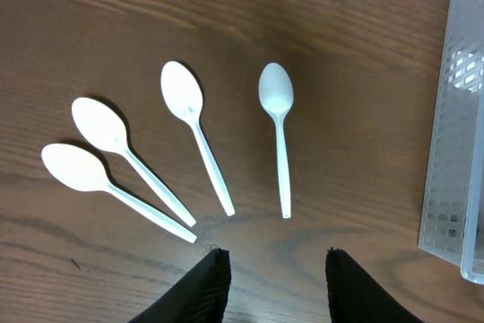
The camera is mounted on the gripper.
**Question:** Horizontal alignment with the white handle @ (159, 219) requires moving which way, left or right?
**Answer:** Left.

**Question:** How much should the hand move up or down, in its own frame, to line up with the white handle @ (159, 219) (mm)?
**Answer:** 109 millimeters down.

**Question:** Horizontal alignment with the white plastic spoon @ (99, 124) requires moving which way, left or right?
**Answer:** Left.

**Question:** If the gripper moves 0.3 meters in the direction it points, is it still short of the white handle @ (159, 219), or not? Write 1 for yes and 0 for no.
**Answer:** 0

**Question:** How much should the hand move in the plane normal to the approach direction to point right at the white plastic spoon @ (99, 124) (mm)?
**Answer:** 177 millimeters to the left; 23 millimeters down.

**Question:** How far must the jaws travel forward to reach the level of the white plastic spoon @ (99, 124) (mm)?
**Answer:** Around 209 millimeters.

